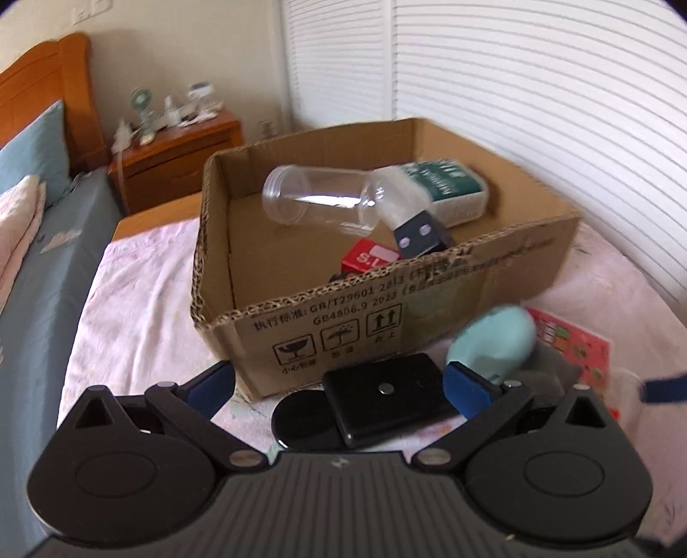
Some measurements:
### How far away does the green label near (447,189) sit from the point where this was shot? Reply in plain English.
In this image, the depth of the green label near (447,189) is roughly 0.231 m.

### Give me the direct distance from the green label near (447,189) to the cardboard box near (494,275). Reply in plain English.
The cardboard box near (494,275) lies at a distance from the green label near (447,189) of about 0.089 m.

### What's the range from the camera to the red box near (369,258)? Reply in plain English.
Measured from the camera, the red box near (369,258) is 0.204 m away.

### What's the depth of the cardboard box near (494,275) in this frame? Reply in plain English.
The distance between the camera and the cardboard box near (494,275) comes out to 0.176 m.

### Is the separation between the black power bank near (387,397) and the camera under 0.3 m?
yes

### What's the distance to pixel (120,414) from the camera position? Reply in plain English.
Relative to the camera, pixel (120,414) sits at a depth of 0.068 m.

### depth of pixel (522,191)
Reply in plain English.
Seen from the camera, pixel (522,191) lies at a depth of 0.228 m.

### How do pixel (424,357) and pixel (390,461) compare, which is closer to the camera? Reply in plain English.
The nearer to the camera, of pixel (424,357) and pixel (390,461), is pixel (390,461).

